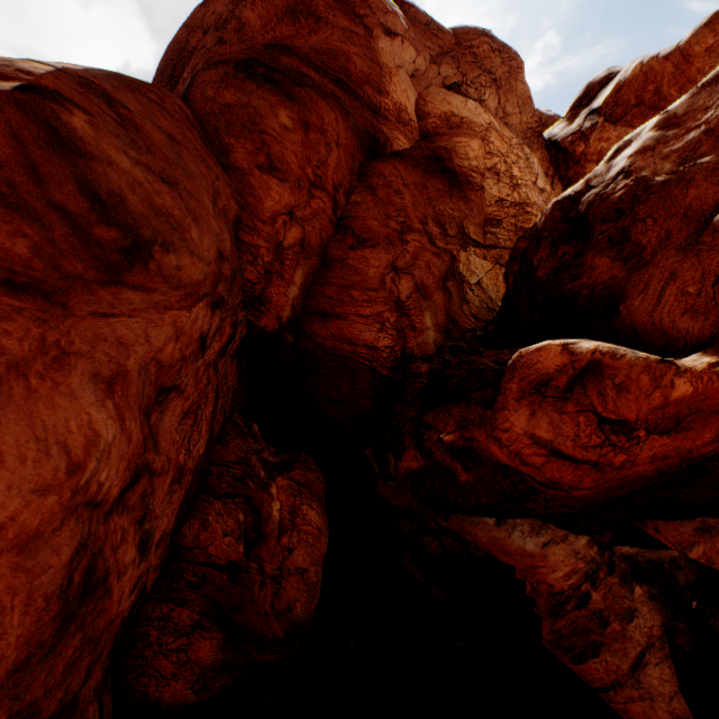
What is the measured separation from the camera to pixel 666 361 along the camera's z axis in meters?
6.59

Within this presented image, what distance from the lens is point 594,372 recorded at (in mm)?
7363

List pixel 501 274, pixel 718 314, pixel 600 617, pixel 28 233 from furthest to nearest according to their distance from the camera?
pixel 501 274 → pixel 600 617 → pixel 28 233 → pixel 718 314

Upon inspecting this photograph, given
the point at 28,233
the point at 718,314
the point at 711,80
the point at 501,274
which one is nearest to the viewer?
the point at 718,314

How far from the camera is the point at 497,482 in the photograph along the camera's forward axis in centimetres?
987

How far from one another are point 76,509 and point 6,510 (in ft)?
3.93

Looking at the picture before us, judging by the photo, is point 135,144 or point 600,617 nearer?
point 135,144

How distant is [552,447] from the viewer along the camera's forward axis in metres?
8.03

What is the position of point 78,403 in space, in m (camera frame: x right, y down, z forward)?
(-5.63, 0.89, 7.19)

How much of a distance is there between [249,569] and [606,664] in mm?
10838

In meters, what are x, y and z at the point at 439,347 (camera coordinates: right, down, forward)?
(3.57, -0.52, 15.99)

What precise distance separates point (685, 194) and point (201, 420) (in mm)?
13889

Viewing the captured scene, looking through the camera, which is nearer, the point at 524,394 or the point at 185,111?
the point at 524,394

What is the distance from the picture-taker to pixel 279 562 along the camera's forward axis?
1188 centimetres

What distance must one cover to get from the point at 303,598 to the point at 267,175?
14.9m

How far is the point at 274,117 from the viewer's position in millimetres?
13172

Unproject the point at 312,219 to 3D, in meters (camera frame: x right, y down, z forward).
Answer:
(-1.88, -5.63, 14.46)

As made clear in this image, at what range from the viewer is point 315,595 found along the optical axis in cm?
1291

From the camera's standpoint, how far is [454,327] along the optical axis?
53.7 ft

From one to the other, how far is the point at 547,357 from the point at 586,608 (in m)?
9.19

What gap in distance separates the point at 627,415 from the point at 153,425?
10899 millimetres

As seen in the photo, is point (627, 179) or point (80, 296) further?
point (627, 179)

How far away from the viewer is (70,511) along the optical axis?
6.91 meters
